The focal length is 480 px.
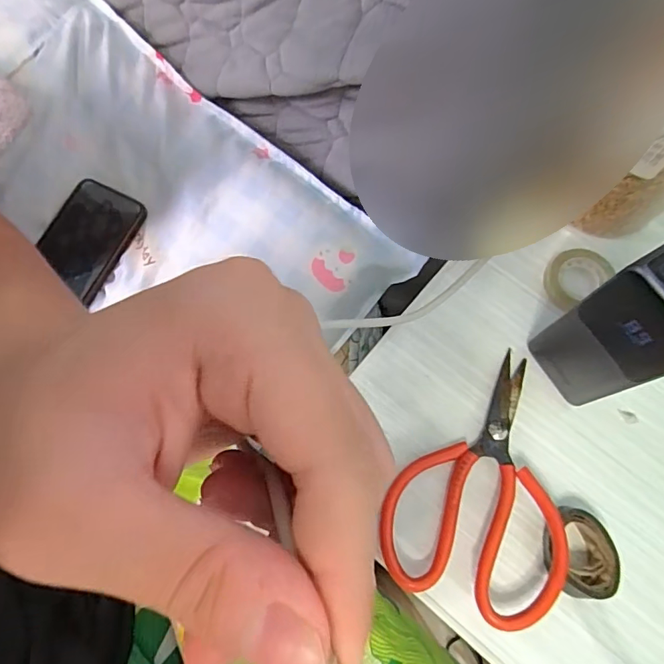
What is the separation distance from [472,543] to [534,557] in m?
0.04

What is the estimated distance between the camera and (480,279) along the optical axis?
352mm

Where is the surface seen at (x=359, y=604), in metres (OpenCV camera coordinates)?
(0.005, 0.051, 0.090)

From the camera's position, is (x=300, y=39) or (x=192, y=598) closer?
(x=192, y=598)

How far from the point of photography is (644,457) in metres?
0.32

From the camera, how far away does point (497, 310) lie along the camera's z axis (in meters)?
0.35

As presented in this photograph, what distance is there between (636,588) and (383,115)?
0.36 meters

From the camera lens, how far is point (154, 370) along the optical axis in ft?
0.32

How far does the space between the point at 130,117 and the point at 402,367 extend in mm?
345

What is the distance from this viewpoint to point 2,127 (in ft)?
1.11

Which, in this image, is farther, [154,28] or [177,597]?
[154,28]

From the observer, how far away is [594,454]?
322mm

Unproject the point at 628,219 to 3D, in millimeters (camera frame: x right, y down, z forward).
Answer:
(215, -82, 347)

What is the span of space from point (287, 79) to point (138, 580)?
360 millimetres

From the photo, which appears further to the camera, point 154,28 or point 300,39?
point 154,28

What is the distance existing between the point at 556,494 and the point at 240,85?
393mm

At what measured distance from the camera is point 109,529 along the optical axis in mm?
84

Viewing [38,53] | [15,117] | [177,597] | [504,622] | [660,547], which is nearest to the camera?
[177,597]

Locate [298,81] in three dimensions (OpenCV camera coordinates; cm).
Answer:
(-2.5, -18.5, 35.4)

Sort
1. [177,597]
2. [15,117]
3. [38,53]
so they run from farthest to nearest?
[38,53] > [15,117] > [177,597]

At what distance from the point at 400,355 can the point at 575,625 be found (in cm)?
19.4

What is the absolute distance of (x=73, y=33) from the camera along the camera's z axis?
44.5cm

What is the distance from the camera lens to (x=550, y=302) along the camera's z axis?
1.158 feet
